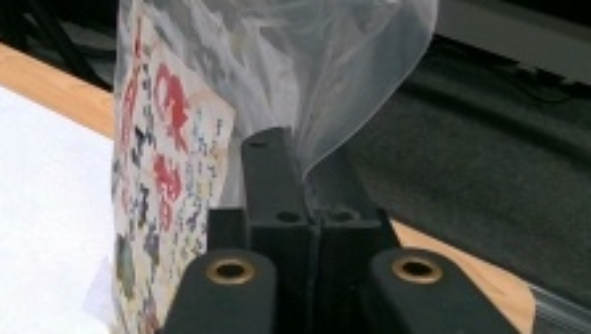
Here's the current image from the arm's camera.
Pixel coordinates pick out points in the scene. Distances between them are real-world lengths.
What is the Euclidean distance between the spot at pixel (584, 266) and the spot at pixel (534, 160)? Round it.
0.4 m.
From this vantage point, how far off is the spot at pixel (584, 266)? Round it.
1.5 m.
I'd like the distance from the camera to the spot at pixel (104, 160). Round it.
0.5 m.
